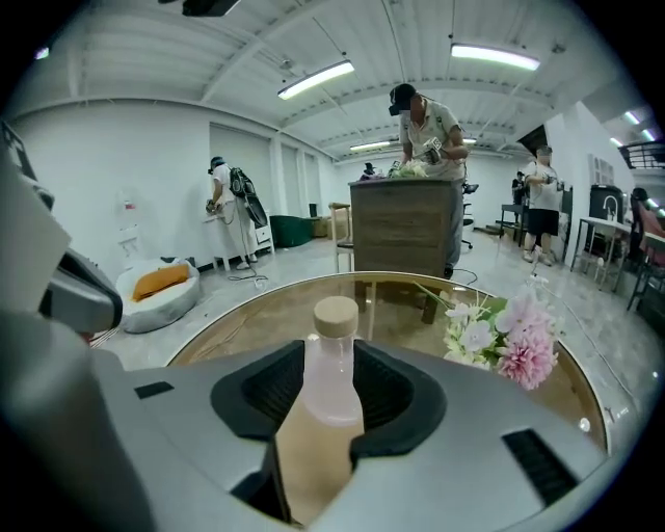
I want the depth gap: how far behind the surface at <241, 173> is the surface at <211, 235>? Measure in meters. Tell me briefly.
Around 0.26 metres deeper.
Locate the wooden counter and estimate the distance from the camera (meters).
<404, 238>, 0.69 metres
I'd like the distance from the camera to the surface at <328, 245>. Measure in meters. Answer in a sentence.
The surface at <328, 245> sits about 2.87 metres away.
